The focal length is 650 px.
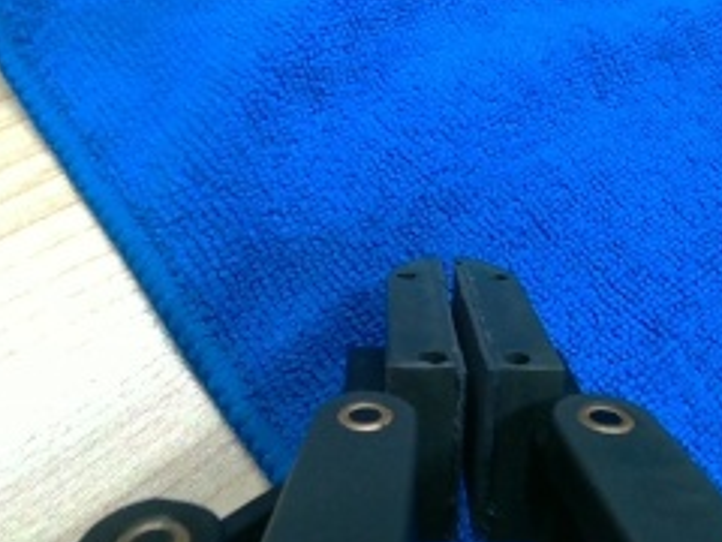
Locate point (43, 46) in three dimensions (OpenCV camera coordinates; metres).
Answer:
(-0.061, -0.043, 0.128)

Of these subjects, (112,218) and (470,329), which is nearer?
(470,329)

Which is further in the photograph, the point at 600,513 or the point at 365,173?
the point at 365,173

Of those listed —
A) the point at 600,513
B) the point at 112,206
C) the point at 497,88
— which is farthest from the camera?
the point at 497,88

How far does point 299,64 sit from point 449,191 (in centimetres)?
3.8

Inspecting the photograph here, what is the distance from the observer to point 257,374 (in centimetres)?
9.6

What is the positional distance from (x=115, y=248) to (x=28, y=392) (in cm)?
2.8

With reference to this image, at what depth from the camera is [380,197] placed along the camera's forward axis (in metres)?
0.119

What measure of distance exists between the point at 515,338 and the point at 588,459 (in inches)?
0.84

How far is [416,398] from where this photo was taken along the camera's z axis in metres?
0.078

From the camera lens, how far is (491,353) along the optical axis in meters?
0.079

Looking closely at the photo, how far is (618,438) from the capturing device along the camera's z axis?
0.066 m

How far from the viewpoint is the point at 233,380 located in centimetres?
9.6

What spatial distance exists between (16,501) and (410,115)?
0.097 m

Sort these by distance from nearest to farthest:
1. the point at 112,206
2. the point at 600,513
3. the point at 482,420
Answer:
the point at 600,513 < the point at 482,420 < the point at 112,206

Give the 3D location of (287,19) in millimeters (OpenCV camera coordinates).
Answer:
(-15, -51, 132)

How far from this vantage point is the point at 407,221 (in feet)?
0.389

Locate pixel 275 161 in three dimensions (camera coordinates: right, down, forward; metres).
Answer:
(-0.015, -0.019, 0.114)

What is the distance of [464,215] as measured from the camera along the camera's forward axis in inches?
4.91

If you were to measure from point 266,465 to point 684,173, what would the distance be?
0.115 metres

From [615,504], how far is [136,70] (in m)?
0.108

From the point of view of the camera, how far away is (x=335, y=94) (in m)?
0.127
